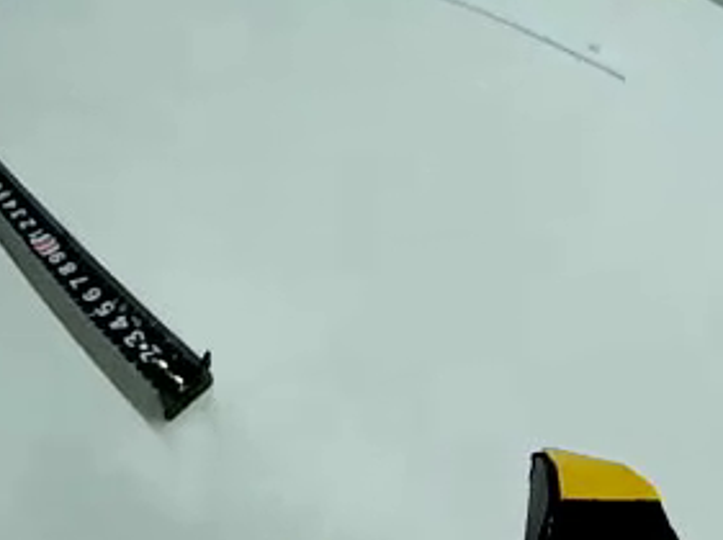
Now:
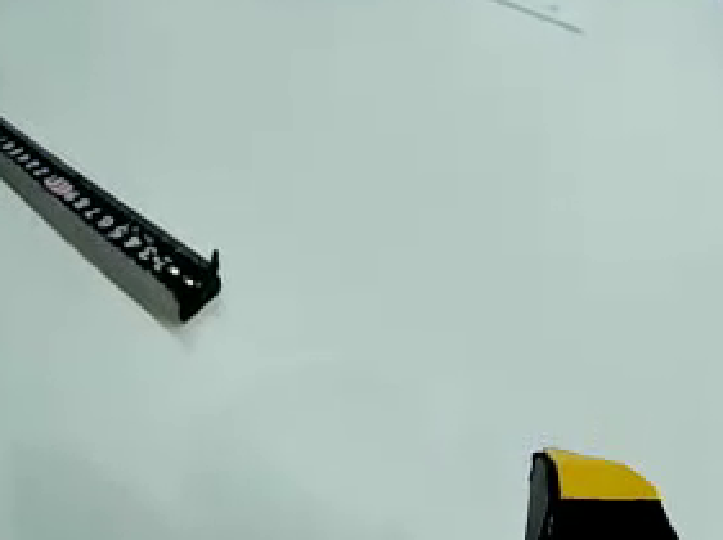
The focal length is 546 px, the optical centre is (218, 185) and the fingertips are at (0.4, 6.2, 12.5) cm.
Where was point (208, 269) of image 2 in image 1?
[199, 365]
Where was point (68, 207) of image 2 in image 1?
[52, 271]
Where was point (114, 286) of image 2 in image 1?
[97, 369]
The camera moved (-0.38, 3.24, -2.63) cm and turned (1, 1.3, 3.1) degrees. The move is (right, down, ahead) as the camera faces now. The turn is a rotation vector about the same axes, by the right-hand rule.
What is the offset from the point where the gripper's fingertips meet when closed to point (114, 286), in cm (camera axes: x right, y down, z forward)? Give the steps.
In image 1: (97, 369)
Lens distortion: small
Without the rotation = (97, 369) rotated by (-1, -1.3, -3.1) degrees = (94, 387)
Parallax in y = 387 − 286 = 101 px
Pixels from centre = 387 − 185 = 202 px
Depth = (focal length × move down − pixels from centre × move ahead) ÷ parallax = (546 × 3.24 − 202 × (-2.63)) ÷ 101 = (1769.04 − (-531.26)) ÷ 101 = 2300.3 ÷ 101 = 22.8 cm
Right of the camera = (x − centre x) × depth ÷ focal length = (114 − 218) × 22.8 ÷ 546 = -4.3 cm
Down from the camera = (y − centre y) × depth ÷ focal length = (286 − 185) × 22.8 ÷ 546 = 4.2 cm
From the fingertips = (right, down, depth) − fingertips = (-4.3, 4.2, 22.8) − (0.4, 6.2, 12.5) = (-4.7, -2.0, 10.3) cm
If I closed now, would that point be between the fingertips? no
